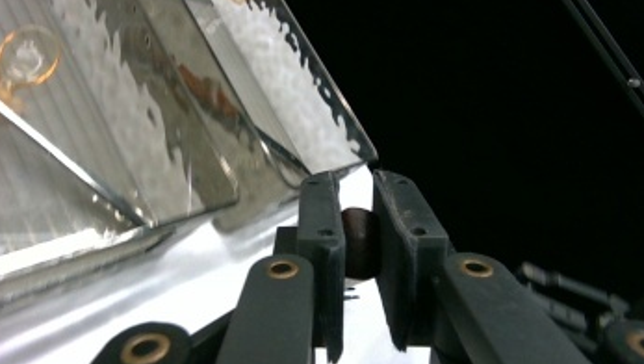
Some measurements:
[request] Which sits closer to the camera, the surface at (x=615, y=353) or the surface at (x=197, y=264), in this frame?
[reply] the surface at (x=615, y=353)
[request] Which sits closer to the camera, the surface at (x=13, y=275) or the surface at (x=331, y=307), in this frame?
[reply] the surface at (x=331, y=307)
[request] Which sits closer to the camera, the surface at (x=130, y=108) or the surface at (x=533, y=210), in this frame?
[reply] the surface at (x=130, y=108)
